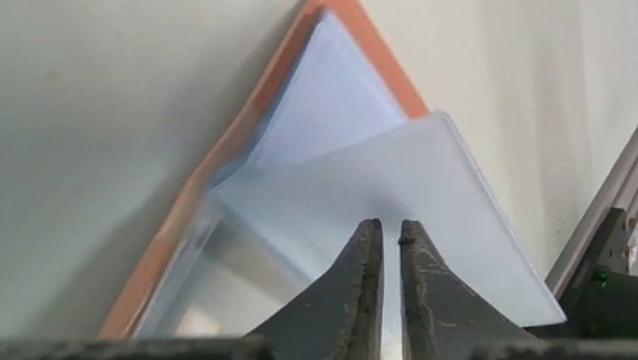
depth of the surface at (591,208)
42.0 cm
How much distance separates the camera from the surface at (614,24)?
44.4 cm
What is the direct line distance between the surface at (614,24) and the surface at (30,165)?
44.7 cm
